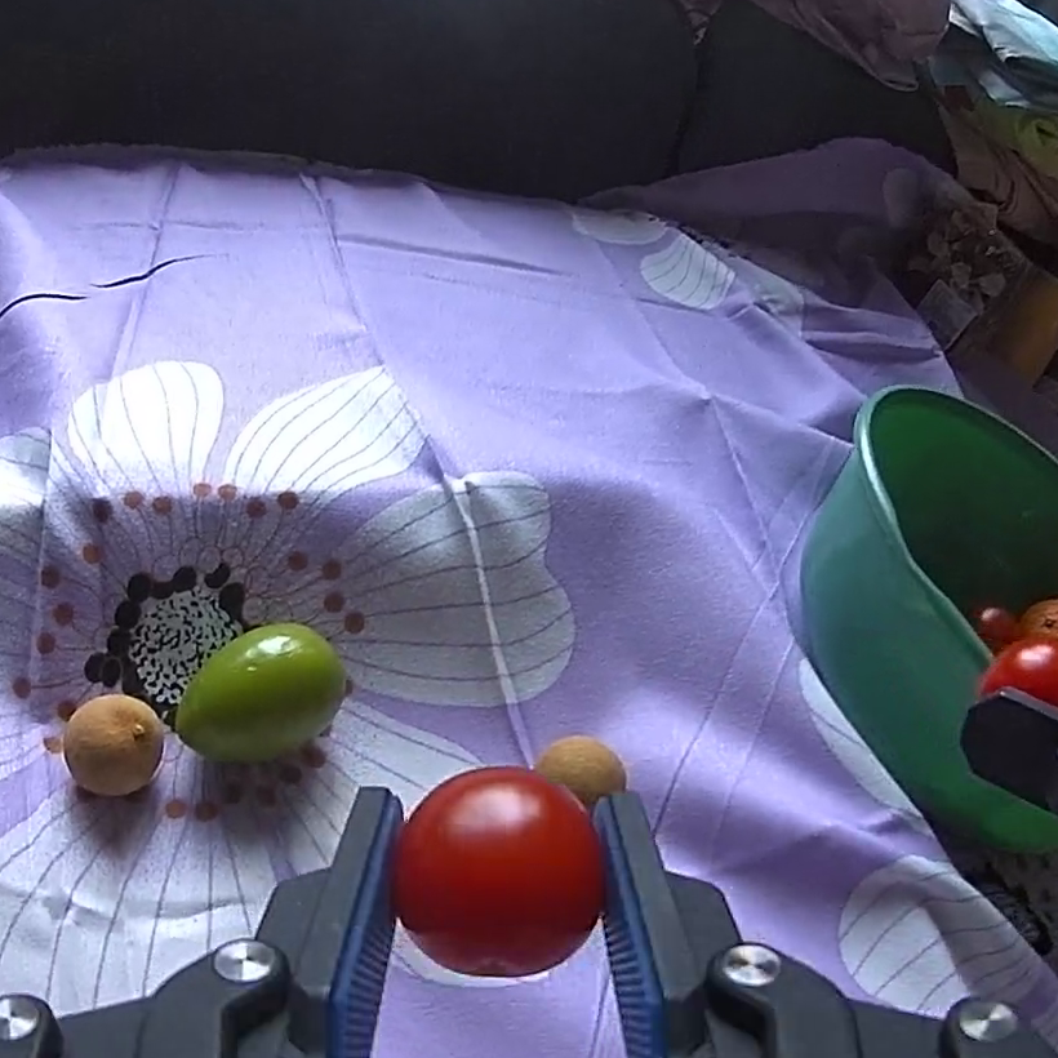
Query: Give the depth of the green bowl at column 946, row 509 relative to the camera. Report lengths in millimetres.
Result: around 342 mm
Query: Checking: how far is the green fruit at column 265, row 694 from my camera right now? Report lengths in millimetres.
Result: around 191 mm
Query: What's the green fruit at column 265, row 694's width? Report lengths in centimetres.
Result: around 3.2 cm
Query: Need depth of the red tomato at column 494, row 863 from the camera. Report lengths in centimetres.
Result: around 10.2 cm
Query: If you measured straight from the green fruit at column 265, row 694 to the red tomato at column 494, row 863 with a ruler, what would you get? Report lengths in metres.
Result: around 0.108 m
